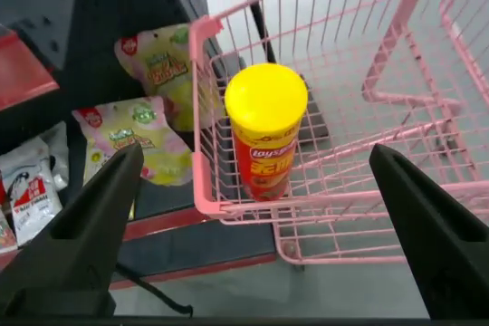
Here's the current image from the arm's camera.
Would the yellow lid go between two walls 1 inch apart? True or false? False
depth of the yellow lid The yellow lid sits about 9.7 inches away.
